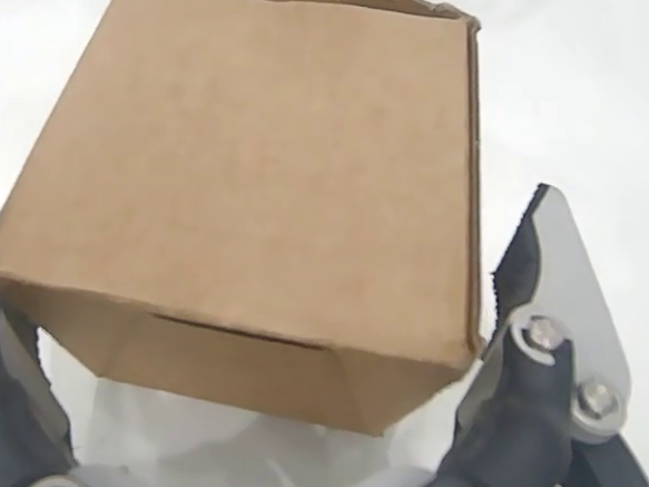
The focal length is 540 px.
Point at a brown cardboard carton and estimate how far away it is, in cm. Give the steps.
Position in the image: (243, 205)
Edge pixels: (41, 133), (476, 224)
Apparent size = sqrt((476 - 41)**2 + (224 - 133)**2) = 444 px
True size ~ 8.0 cm
Depth = focal length * true size / apparent size = 540 * 8.0 / 444 = 9.7 cm
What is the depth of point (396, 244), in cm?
8.8
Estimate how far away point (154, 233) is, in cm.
8.8
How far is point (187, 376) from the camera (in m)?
0.121
